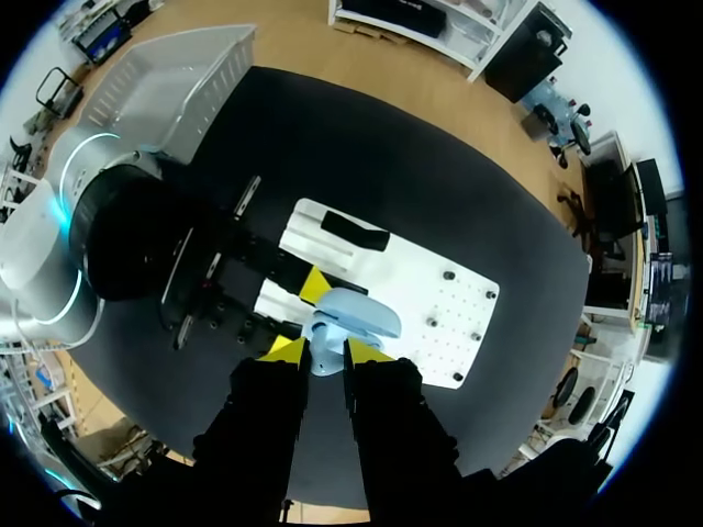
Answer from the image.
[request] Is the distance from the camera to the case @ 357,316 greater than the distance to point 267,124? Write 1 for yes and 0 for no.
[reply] 0
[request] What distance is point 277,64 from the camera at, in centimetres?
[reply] Around 105.6 centimetres.
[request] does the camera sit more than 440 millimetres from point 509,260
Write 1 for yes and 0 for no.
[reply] 0
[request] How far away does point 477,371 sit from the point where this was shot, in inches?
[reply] Around 10.7 inches.
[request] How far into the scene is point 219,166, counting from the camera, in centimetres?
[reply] Around 25.3 centimetres.
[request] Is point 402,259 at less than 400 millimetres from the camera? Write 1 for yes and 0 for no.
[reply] 1
